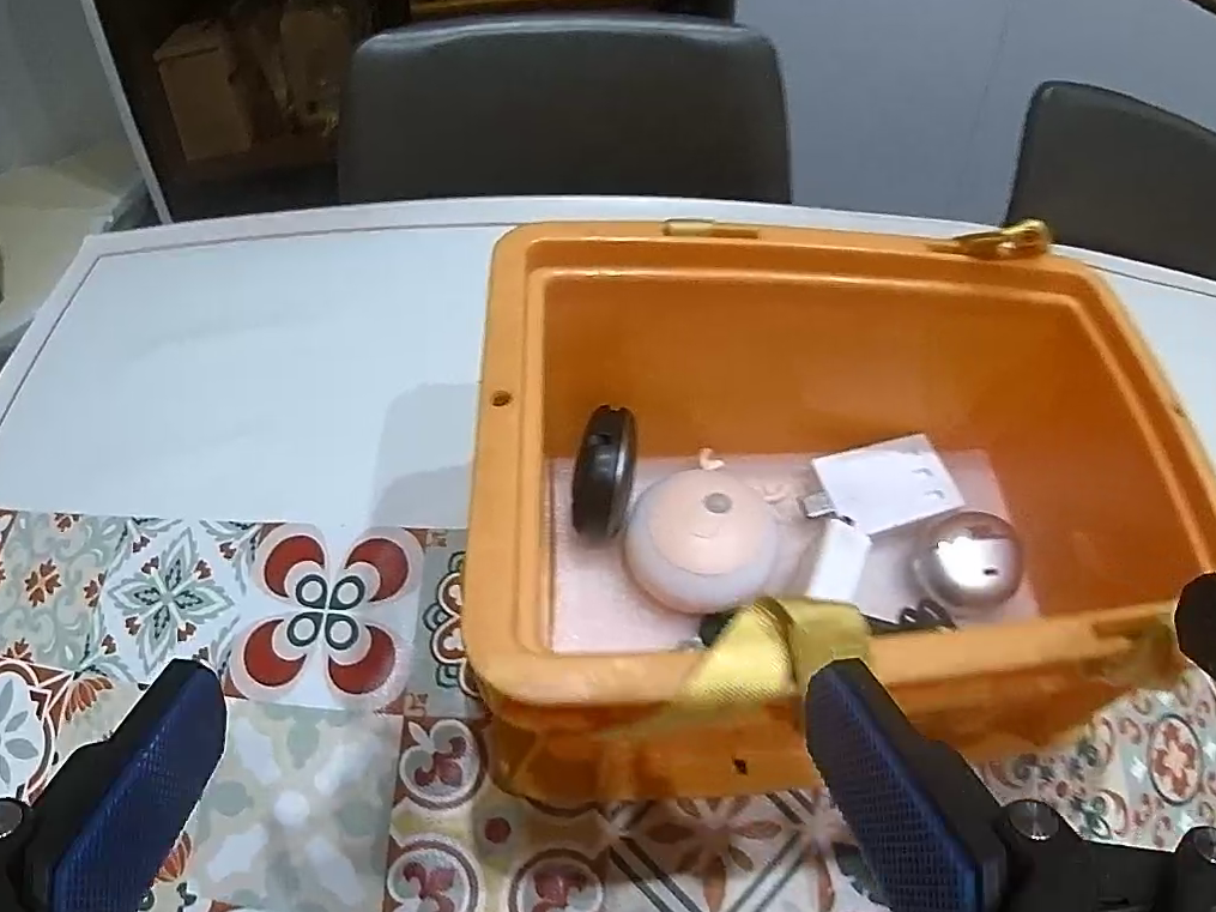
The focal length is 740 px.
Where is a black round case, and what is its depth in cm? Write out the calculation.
Pixel: (603, 472)
Endpoints: (594, 544), (613, 407)
Apparent size = √((613 − 594)² + (544 − 407)²) = 138 px
Physical size ≈ 6.2 cm
Depth = focal length × physical size / apparent size = 740 × 6.2 / 138 = 33.2 cm
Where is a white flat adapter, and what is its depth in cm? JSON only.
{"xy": [884, 481], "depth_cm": 34.0}
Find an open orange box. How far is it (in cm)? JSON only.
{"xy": [513, 415], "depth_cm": 22.9}
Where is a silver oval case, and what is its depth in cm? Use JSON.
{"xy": [971, 565], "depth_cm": 29.8}
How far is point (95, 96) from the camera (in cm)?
118.2
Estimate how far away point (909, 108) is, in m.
0.81
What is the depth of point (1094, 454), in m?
0.26
